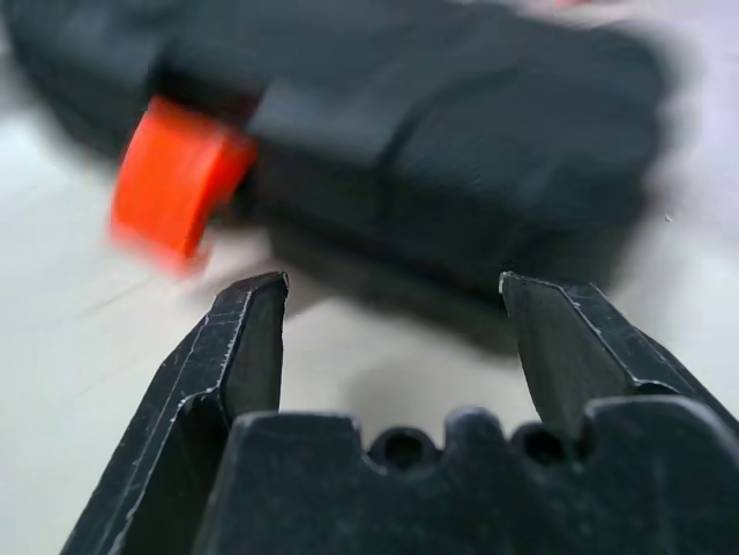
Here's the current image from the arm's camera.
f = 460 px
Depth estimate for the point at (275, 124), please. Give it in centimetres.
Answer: 12.0 cm
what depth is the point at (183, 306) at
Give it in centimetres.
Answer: 14.9 cm
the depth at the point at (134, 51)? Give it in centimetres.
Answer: 13.7 cm
